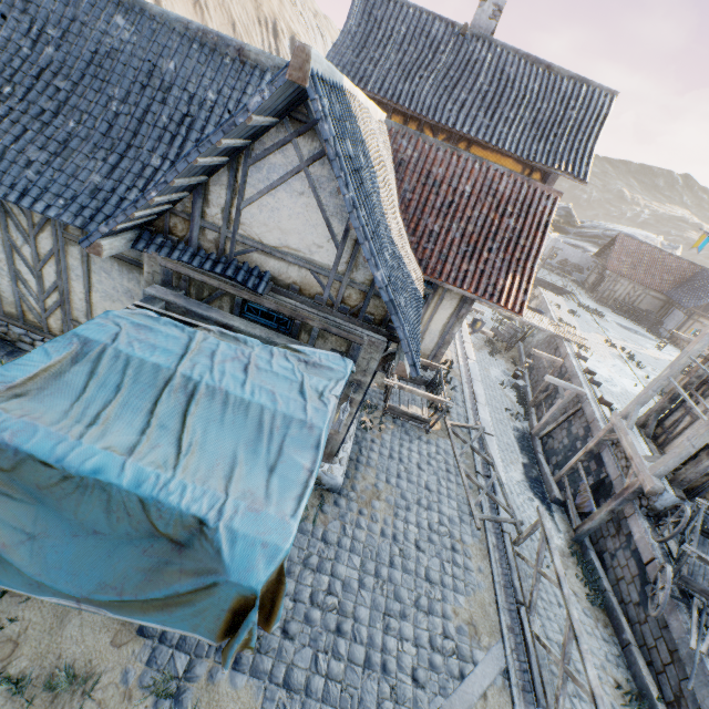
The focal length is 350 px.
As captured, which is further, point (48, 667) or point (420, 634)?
point (420, 634)

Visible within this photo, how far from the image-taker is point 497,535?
7617mm

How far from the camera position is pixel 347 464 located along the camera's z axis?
7.84 meters

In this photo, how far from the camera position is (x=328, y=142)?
3852 millimetres

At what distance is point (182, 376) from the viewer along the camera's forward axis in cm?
400

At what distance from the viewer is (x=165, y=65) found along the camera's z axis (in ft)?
19.6

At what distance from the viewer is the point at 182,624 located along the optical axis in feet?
10.5

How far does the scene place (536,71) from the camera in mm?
12977

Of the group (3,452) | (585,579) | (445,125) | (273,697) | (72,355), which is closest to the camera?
(3,452)

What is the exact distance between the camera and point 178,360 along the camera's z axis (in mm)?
4176

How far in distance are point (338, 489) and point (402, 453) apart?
2.21 metres

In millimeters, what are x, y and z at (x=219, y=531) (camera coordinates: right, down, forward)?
(-1073, 1409, 2826)

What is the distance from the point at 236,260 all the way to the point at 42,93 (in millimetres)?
4319

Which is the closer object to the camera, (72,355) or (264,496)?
(264,496)

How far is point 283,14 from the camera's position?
6016 cm

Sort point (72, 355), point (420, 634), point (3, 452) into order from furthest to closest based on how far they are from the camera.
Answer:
point (420, 634)
point (72, 355)
point (3, 452)

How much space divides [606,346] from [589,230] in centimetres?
3606

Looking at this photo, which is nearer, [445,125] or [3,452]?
[3,452]

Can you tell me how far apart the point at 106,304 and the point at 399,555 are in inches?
284

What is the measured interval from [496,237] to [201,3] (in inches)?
2530

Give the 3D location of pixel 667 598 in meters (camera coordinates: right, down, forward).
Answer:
(6.57, 5.13, 7.45)

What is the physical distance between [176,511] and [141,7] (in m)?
8.09

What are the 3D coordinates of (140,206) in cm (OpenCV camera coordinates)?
(-274, -189, 454)
